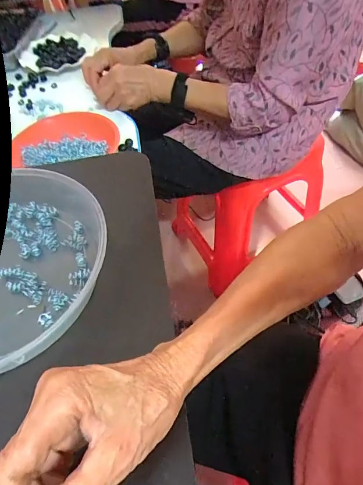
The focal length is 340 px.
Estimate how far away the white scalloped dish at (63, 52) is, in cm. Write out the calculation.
Edge pixels: (20, 65), (94, 39)
Real span ≈ 19.6 cm
Span in the image = √((94 - 20)² + (65 - 39)²) = 78 px
Distance = focal length × real span / span in the image = 340 × 19.6 / 78 = 85.4 cm
